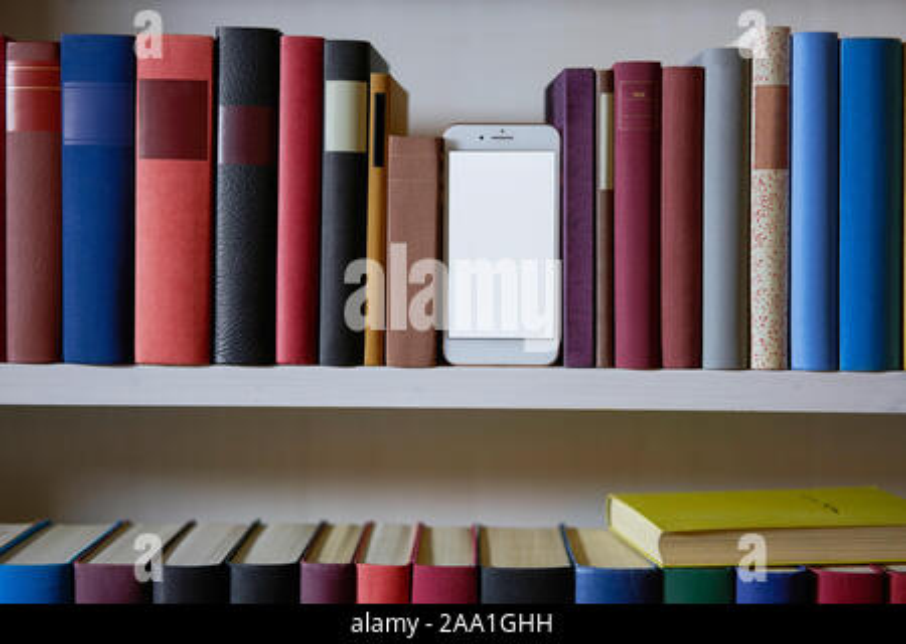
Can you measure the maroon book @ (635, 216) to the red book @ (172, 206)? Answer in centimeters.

around 27.7 cm

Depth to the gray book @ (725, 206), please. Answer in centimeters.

around 75.9 cm

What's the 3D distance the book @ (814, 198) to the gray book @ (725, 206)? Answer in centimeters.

around 5.3 cm

